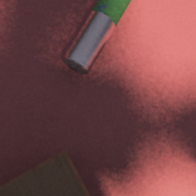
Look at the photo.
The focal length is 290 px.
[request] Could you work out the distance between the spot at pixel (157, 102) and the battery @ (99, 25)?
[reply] 47 mm
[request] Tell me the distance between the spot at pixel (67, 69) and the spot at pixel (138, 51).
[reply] 37 mm
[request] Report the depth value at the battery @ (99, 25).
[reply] 134 mm
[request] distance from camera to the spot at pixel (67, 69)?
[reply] 143 mm
